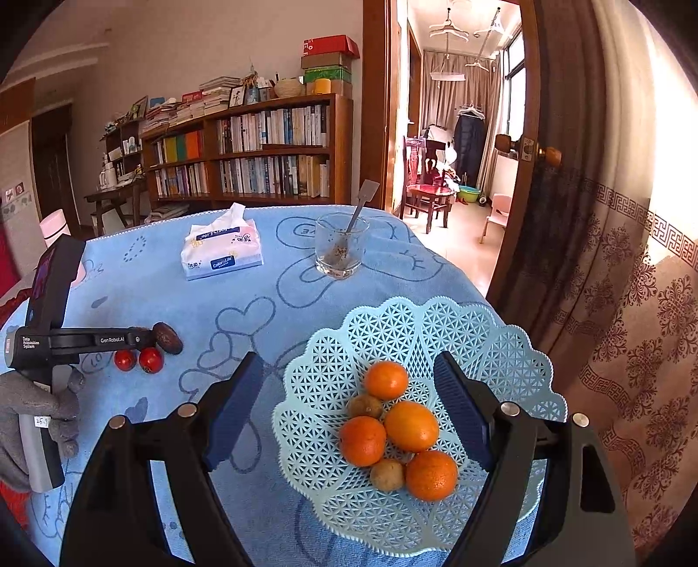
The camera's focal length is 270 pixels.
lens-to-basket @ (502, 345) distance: 20.6 cm.
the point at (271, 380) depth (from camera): 23.5 cm.
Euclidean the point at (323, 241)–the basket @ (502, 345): 25.4 cm.
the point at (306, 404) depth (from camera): 19.1 cm.
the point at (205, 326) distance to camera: 28.6 cm.
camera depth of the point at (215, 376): 23.3 cm.
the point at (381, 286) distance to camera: 35.6 cm.
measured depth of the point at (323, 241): 35.8 cm.
